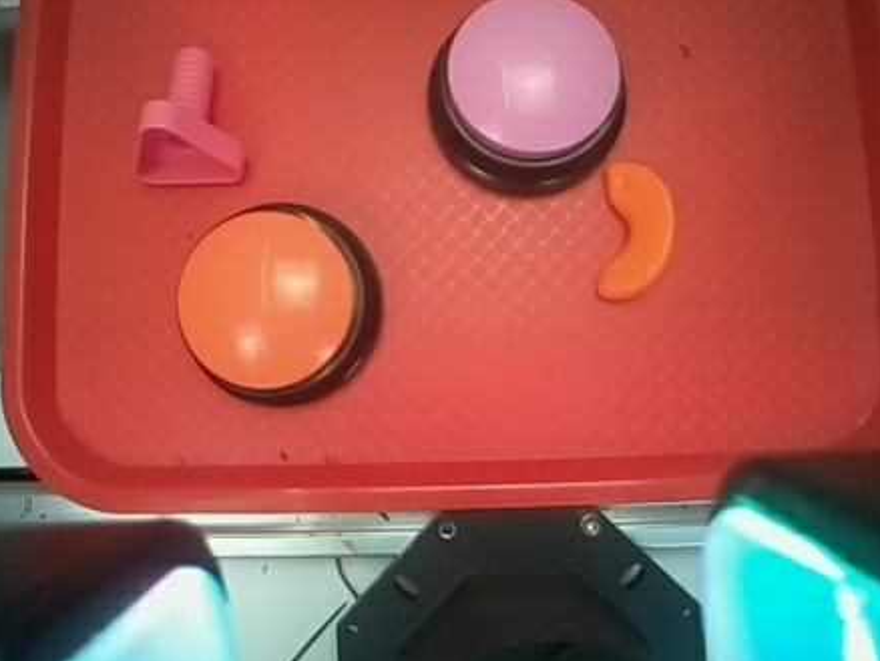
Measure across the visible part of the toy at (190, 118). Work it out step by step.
Physical size ≈ 6.0 cm
Edge pixels: (190, 47), (190, 183)
Size in pixels = 183 - 47 = 136 px
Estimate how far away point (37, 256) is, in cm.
28.3
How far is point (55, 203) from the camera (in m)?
0.290
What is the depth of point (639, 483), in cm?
27.6
